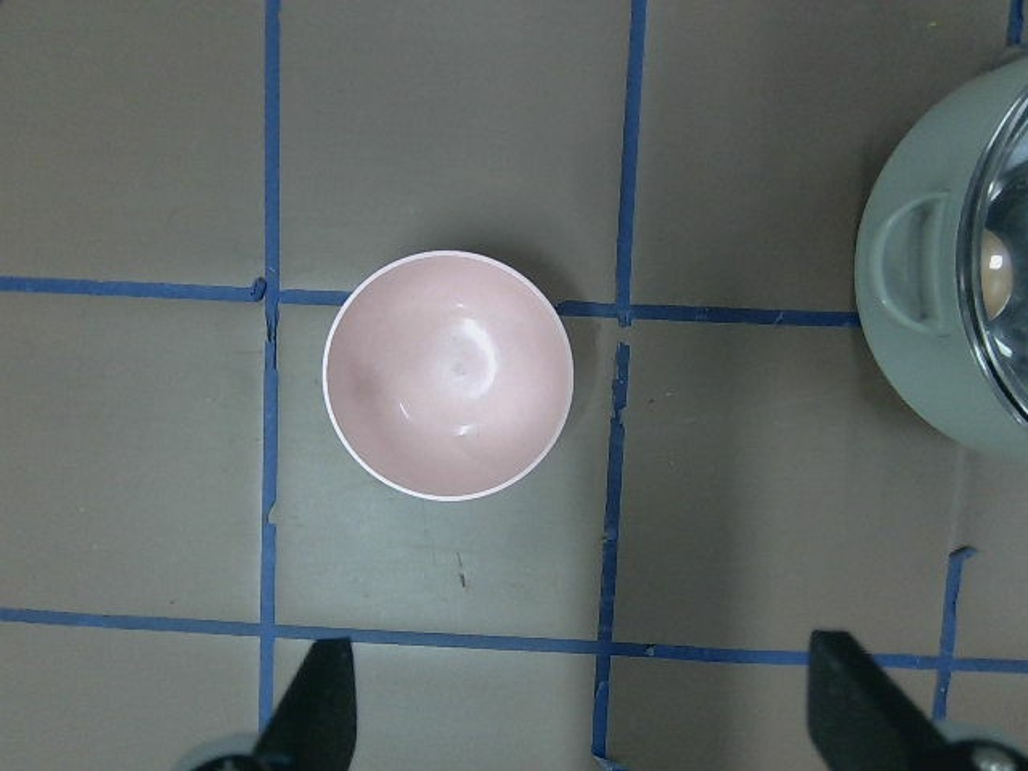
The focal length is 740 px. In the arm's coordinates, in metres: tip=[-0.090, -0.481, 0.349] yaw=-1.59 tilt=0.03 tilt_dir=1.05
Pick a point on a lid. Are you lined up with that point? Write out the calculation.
Lid: at (1001, 272)
Where the gripper would land: (552, 440)
Offset right in the image ≈ 0.259 m
Offset up in the image ≈ 0.097 m
Image right, in the arm's axes = (cos(yaw), sin(yaw)) = (cos(-1.59), sin(-1.59)) = (-0.019, -1.000)
Image up, in the arm's axes = (-sin(yaw), cos(yaw)) = (1.000, -0.019)
Move = offset right * image right + offset up * image up = 0.259 * (-0.019, -1.000) + 0.097 * (1.000, -0.019) = (0.092, -0.261) m
New position = tip + move = (-0.090, -0.481) + (0.092, -0.261) = (0.002, -0.742) m
Length of the move = sqrt(0.092^2 + (-0.261)^2) = 0.277 m
Lined up (within 0.02 m)? 0.277 >= 0.02, so no
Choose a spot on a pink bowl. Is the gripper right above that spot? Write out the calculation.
Pink bowl: at (447, 381)
Where the gripper would land: (552, 440)
Offset right in the image ≈ -0.070 m
Offset up in the image ≈ 0.031 m
Image right, in the arm's axes = (cos(yaw), sin(yaw)) = (cos(-1.59), sin(-1.59)) = (-0.019, -1.000)
Image up, in the arm's axes = (-sin(yaw), cos(yaw)) = (1.000, -0.019)
Move = offset right * image right + offset up * image up = -0.070 * (-0.019, -1.000) + 0.031 * (1.000, -0.019) = (0.032, 0.069) m
New position = tip + move = (-0.090, -0.481) + (0.032, 0.069) = (-0.058, -0.412) m
Length of the move = sqrt(0.032^2 + 0.069^2) = 0.076 m
Lined up (within 0.02 m)? 0.076 >= 0.02, so no
